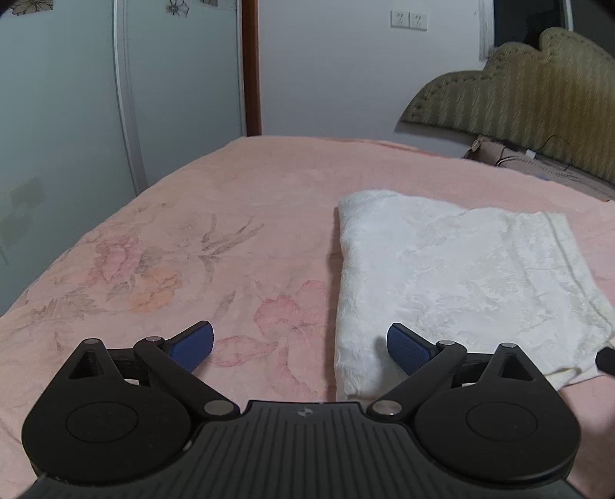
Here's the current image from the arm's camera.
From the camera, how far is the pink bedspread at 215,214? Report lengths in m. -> 0.328
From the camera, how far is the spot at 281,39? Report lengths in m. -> 1.134
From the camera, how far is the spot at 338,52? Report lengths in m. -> 1.114
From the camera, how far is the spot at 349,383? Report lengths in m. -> 0.142
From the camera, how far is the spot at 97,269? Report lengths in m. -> 0.233
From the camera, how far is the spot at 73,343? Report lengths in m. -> 0.160
